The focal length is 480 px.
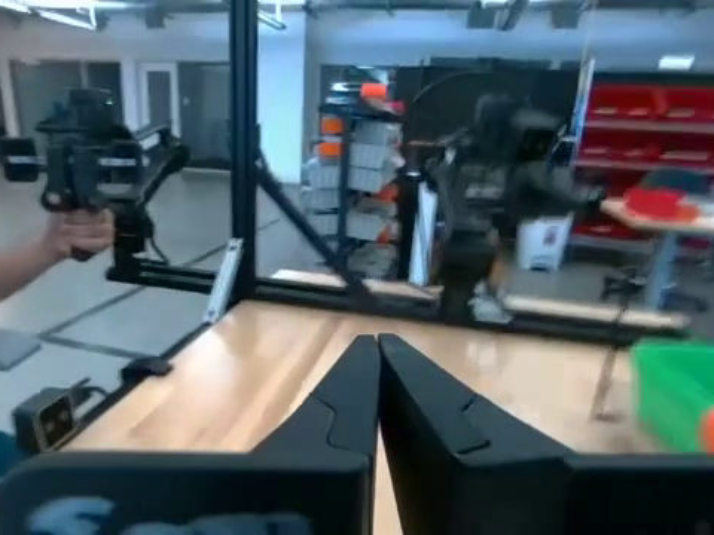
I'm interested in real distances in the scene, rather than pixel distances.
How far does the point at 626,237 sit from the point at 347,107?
2.20 meters

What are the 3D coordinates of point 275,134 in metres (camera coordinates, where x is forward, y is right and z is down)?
(4.511, -0.770, -1.254)

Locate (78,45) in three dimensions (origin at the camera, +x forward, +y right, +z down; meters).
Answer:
(4.088, -2.466, -1.967)

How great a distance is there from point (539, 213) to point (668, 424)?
0.23m

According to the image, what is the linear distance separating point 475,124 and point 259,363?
0.41 metres

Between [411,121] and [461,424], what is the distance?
8.222 feet

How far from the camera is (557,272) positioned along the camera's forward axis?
3450mm

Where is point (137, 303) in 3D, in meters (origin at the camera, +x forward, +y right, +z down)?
(2.931, -1.376, 0.228)

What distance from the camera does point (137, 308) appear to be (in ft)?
9.41

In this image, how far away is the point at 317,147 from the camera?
7.824ft

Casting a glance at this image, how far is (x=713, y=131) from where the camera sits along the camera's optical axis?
2.92 m

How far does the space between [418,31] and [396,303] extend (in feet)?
12.82

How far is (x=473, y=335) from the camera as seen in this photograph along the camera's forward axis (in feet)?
2.44

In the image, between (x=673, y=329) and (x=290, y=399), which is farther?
(x=673, y=329)

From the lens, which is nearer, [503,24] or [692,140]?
[692,140]

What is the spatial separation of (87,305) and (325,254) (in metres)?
2.66

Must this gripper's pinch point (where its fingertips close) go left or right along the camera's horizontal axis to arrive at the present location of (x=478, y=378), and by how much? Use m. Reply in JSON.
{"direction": "right", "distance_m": 0.148}

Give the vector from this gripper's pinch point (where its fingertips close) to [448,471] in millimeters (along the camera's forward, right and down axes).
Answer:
(-48, 8, 7)

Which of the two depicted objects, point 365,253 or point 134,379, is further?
point 365,253

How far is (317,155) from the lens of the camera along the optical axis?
7.856ft

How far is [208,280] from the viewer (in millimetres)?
849

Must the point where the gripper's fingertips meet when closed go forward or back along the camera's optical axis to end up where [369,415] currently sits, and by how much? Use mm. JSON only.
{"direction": "back", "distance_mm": 42}

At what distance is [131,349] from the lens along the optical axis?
2.42 m

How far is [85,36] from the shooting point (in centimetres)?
408.3

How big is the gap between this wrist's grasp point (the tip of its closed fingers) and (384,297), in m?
0.69

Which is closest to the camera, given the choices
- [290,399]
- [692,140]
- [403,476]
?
[403,476]

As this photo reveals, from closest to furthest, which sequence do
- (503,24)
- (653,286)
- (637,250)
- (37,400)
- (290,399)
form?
(37,400) → (290,399) → (653,286) → (637,250) → (503,24)
